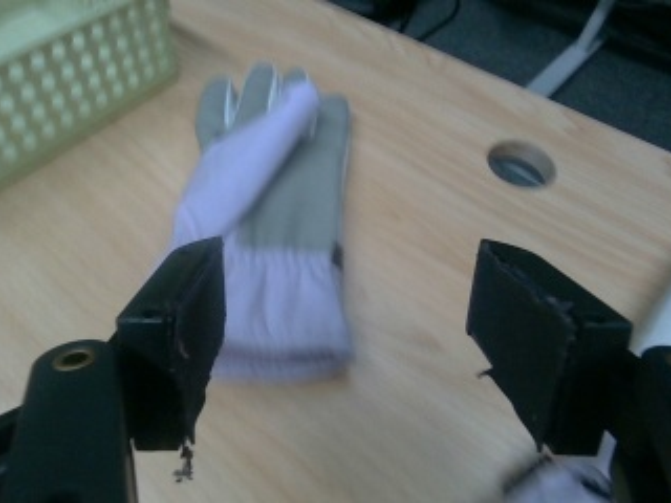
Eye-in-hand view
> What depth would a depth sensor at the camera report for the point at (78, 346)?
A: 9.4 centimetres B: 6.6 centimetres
B
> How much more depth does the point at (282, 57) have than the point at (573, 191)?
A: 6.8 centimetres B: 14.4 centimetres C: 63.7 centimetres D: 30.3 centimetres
A
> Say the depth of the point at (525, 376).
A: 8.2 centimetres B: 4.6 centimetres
A
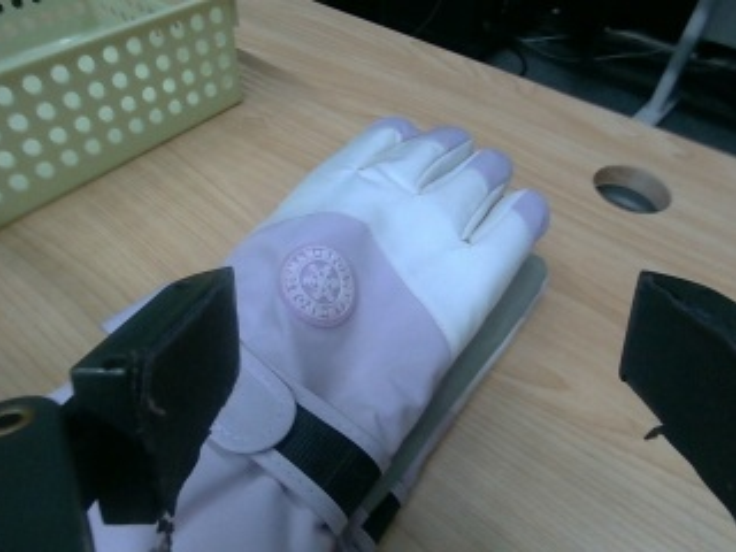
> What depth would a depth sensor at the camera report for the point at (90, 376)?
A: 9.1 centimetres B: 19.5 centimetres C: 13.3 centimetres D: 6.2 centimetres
D
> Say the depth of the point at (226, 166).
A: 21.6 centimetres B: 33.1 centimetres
B
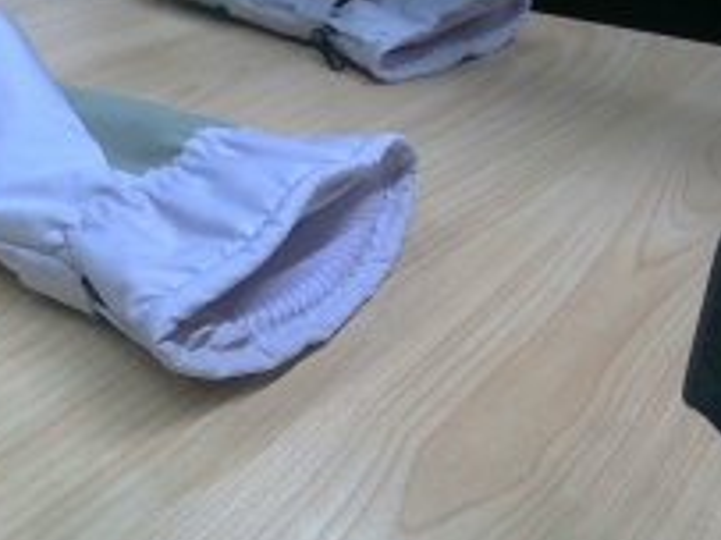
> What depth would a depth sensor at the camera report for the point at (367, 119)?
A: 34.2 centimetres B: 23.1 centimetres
A
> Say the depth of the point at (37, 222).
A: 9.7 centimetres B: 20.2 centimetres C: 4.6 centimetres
B
